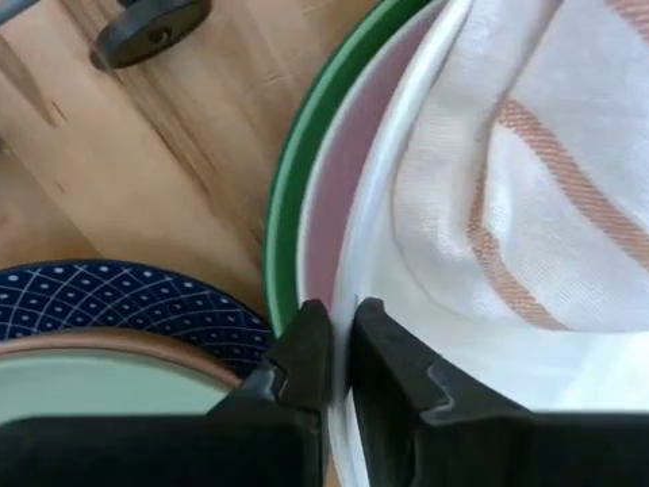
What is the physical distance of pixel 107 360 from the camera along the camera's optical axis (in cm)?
14.1

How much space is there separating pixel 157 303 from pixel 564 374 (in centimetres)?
16.4

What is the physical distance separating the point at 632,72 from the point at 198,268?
174 millimetres

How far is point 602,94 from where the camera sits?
0.426 feet

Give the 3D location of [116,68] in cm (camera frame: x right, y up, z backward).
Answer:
(-8.1, 6.8, -16.6)

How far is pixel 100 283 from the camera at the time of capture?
0.18m

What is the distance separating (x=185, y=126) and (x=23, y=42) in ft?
0.22

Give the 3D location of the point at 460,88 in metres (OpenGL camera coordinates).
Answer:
(0.038, 0.044, -0.126)

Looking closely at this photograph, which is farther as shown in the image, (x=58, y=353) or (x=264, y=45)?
(x=264, y=45)

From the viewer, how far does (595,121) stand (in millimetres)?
133

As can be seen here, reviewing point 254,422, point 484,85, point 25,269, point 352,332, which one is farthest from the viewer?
point 25,269

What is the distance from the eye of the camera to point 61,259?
0.555 ft

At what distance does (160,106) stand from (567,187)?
15.5 centimetres

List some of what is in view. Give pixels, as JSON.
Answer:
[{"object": "white plate", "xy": [371, 272]}]

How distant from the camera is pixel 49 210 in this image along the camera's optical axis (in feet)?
0.59

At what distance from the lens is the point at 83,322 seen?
18.6 centimetres

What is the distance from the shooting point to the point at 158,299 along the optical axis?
0.614ft

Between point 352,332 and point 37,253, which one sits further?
point 37,253
